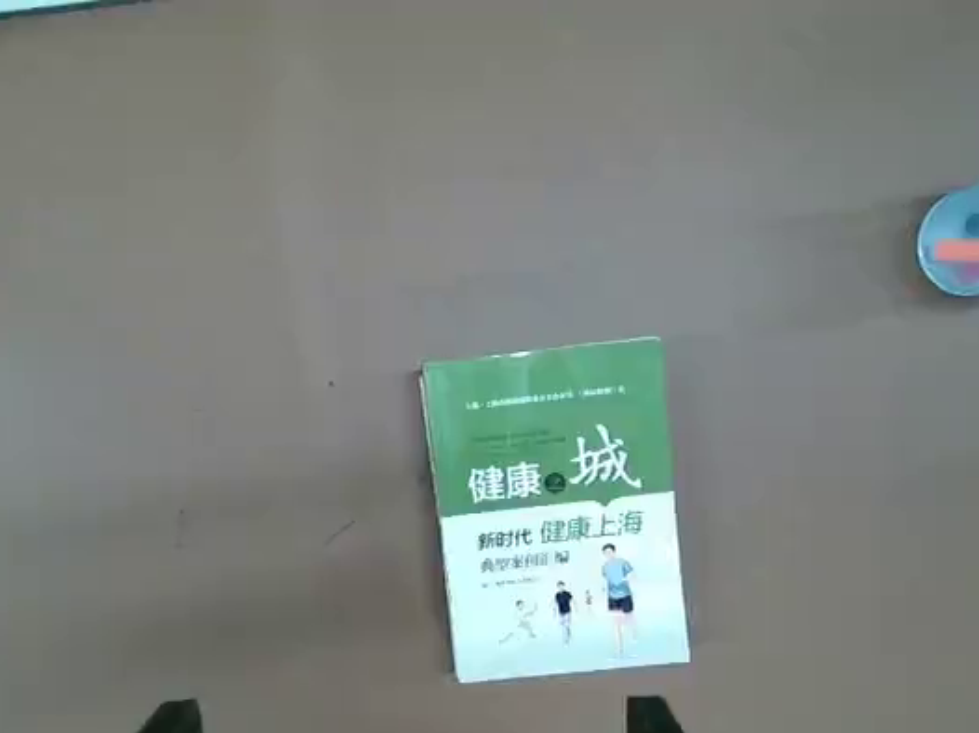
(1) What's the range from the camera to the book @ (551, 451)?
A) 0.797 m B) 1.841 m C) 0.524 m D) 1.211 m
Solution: C) 0.524 m
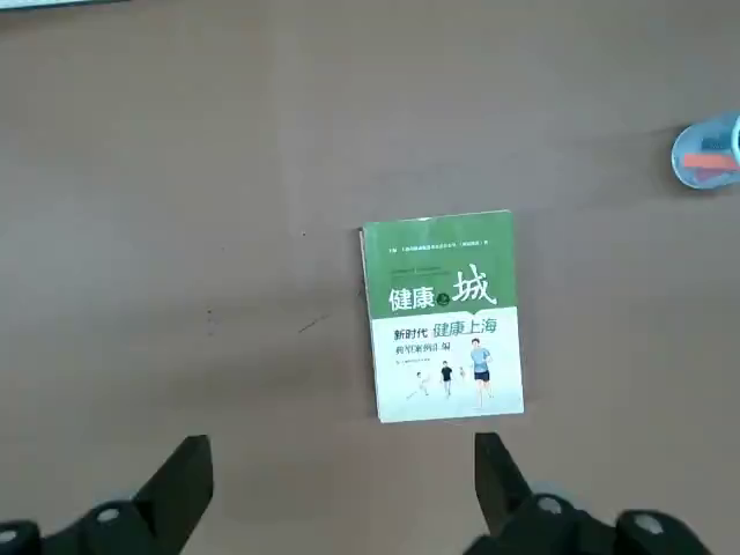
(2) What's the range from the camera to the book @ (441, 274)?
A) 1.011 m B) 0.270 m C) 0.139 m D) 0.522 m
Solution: D) 0.522 m
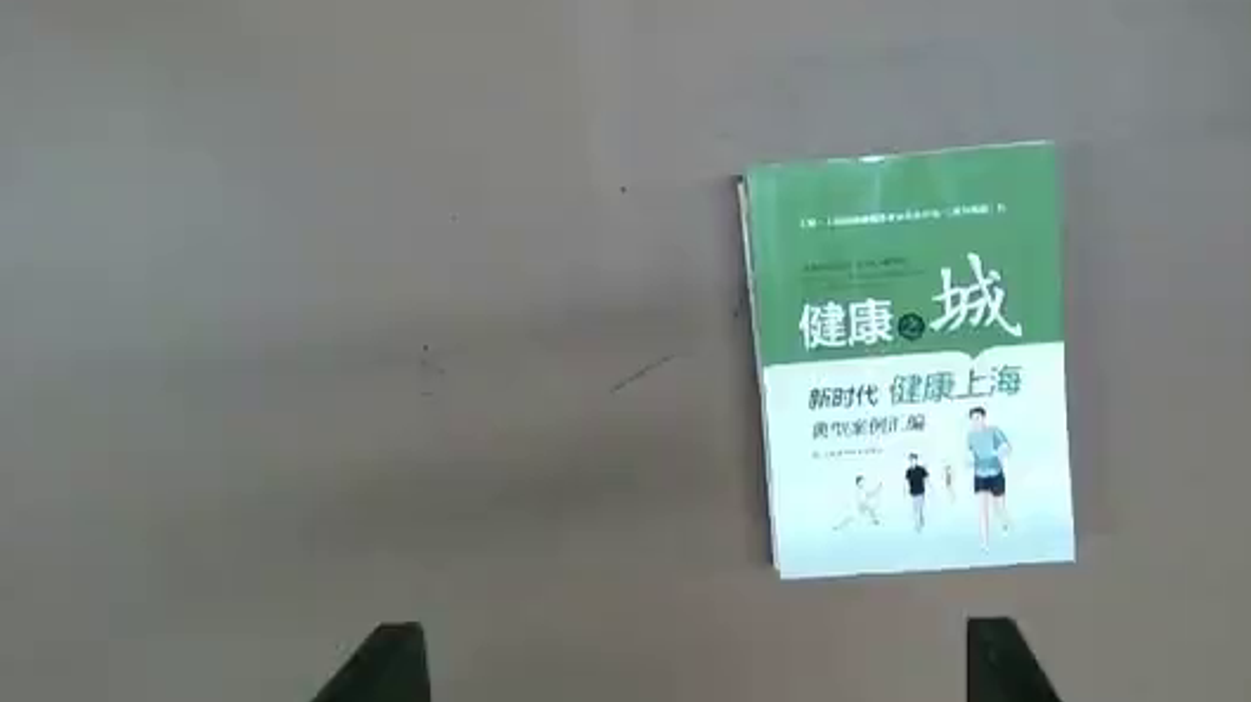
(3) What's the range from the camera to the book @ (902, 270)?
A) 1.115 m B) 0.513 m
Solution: B) 0.513 m
